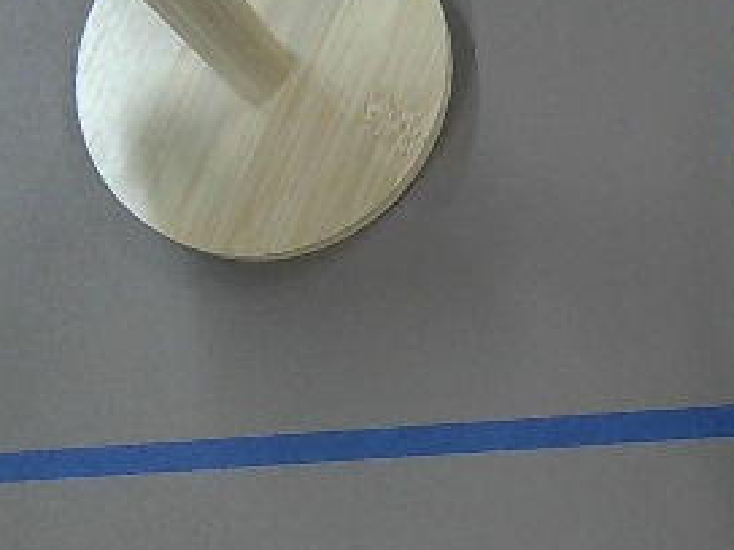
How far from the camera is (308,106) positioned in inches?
16.63

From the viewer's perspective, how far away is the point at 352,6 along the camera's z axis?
42.6 centimetres

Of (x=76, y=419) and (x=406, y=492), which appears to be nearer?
(x=406, y=492)

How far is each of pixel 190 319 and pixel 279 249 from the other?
0.135ft

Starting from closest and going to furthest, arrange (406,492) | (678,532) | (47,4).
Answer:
(678,532) < (406,492) < (47,4)

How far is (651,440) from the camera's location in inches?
15.10

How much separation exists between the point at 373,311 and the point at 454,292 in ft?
0.090

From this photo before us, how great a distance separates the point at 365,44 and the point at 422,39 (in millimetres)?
19

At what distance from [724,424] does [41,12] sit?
0.903 feet

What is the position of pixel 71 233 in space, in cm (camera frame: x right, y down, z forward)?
(-9.9, -1.3, 44.7)

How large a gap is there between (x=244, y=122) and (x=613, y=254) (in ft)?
0.421

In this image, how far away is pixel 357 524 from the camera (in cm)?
40.1

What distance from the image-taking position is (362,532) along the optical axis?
40.0 cm

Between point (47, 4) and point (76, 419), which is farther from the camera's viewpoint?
point (47, 4)

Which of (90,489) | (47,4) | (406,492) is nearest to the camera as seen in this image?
(406,492)

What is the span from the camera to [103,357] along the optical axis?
435 mm

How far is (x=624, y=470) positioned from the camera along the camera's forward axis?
0.384 metres

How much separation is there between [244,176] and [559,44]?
4.41 inches

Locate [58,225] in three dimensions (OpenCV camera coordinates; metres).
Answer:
(-0.104, -0.016, 0.449)

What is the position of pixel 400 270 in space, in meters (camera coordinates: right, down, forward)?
(0.011, -0.001, 0.415)

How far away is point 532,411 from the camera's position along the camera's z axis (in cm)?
39.5

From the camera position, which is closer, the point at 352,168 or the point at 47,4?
the point at 352,168

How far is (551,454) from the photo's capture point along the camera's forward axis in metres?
0.390
